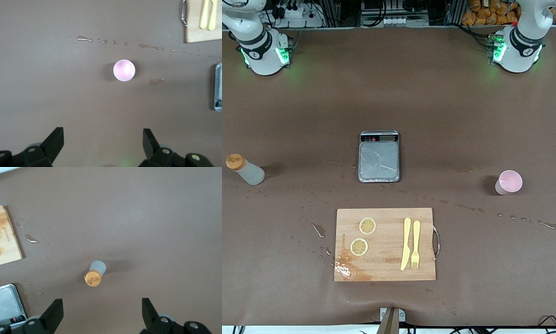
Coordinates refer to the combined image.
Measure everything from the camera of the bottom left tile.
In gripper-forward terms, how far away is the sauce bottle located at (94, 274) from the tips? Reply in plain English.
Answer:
The forward offset of the sauce bottle located at (94, 274) from the gripper's fingertips along the approach axis is 281 millimeters.
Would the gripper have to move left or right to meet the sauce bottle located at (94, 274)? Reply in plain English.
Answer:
Relative to the end effector, the sauce bottle located at (94, 274) falls on the left.
